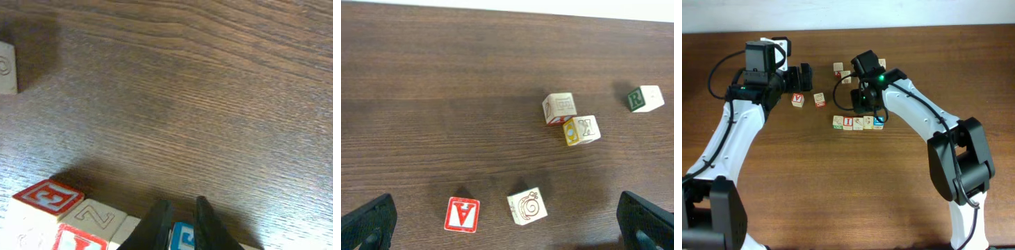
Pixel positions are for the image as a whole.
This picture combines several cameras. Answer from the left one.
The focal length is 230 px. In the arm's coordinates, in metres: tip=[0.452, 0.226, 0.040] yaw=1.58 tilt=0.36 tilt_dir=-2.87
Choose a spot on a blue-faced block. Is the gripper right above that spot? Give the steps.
Blue-faced block: pixel (182, 237)
Going straight down, the gripper lands at: (187, 174)
Error right in the image ≈ -0.001 m
Error up in the image ≈ -0.035 m
Image right, in the arm's axes = (cos(yaw), sin(yaw)) = (cos(1.58), sin(1.58)) = (-0.009, 1.000)
Image up, in the arm's axes = (-sin(yaw), cos(yaw)) = (-1.000, -0.009)
Move = error right * image right + error up * image up = -0.001 * (-0.009, 1.000) + (-0.035) * (-1.000, -0.009) = (0.035, -0.001) m
New position = tip + move = (0.452, 0.226) + (0.035, -0.001) = (0.487, 0.225) m
Distance to move = sqrt(0.035^2 + (-0.001)^2) = 0.035 m
Lined up (within 0.02 m)? 0.035 >= 0.02, so no
